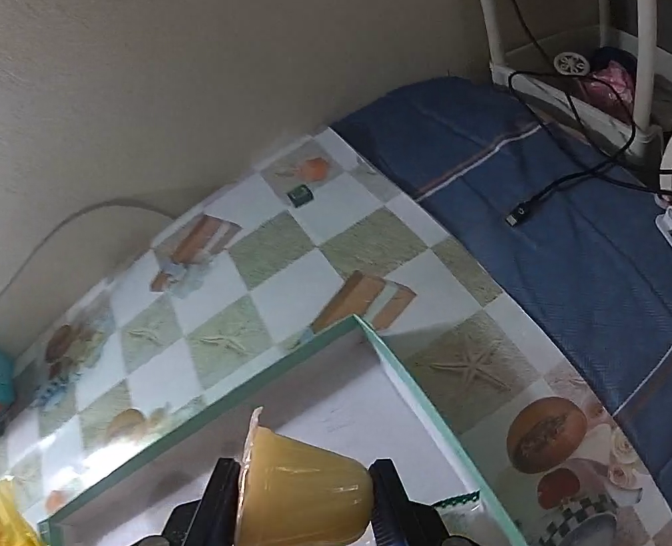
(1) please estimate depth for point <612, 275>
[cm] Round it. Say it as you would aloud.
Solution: twenty-four centimetres
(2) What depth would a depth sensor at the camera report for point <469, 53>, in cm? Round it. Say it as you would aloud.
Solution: forty-five centimetres
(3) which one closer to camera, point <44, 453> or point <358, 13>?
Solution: point <44, 453>
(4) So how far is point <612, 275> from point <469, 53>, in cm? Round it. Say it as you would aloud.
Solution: thirty-five centimetres
